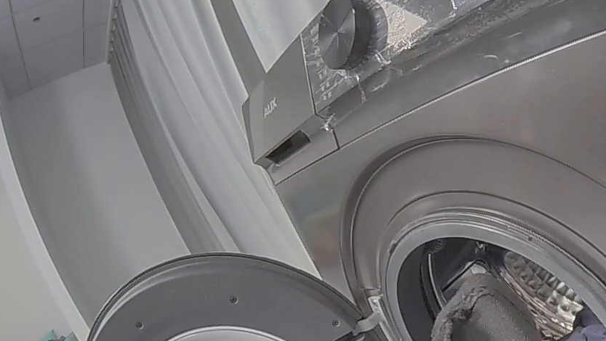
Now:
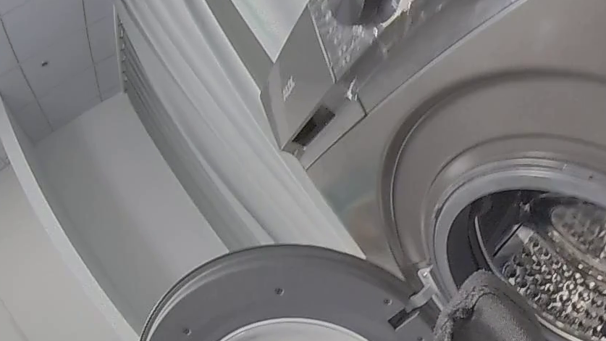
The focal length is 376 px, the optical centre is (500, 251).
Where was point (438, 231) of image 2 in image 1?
[391, 264]
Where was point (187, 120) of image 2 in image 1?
[166, 105]
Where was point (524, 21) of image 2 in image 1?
[488, 95]
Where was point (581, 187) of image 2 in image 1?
[522, 246]
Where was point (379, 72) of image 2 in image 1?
[356, 113]
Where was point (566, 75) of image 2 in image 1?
[518, 148]
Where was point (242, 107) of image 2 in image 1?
[222, 103]
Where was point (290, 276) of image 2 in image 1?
[246, 287]
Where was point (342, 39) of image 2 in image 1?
[326, 76]
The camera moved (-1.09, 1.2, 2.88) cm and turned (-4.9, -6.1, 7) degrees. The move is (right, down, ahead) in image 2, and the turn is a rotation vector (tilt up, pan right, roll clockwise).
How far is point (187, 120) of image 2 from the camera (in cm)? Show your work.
Match in image 1: (166, 105)
Lens distortion: too large to triangulate
Estimated depth ≈ 196.4 cm
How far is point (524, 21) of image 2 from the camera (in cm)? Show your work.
Match in image 1: (488, 95)
Lens distortion: too large to triangulate
Estimated depth ≈ 19.7 cm
